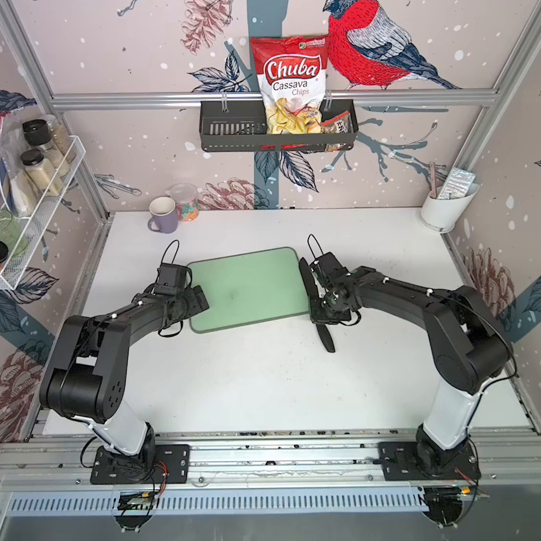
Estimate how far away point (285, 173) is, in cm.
118.9
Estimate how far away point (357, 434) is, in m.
0.80
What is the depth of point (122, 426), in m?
0.57
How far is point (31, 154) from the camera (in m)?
0.77
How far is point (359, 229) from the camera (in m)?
1.18
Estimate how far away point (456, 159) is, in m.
1.11
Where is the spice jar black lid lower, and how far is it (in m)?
(37, 166), 0.765 m
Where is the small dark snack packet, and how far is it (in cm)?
(341, 124), 87.0 cm
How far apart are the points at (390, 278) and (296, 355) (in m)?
0.37
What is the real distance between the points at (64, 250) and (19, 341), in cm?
28.8
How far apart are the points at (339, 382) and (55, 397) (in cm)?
63.9
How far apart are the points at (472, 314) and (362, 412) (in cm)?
41.9
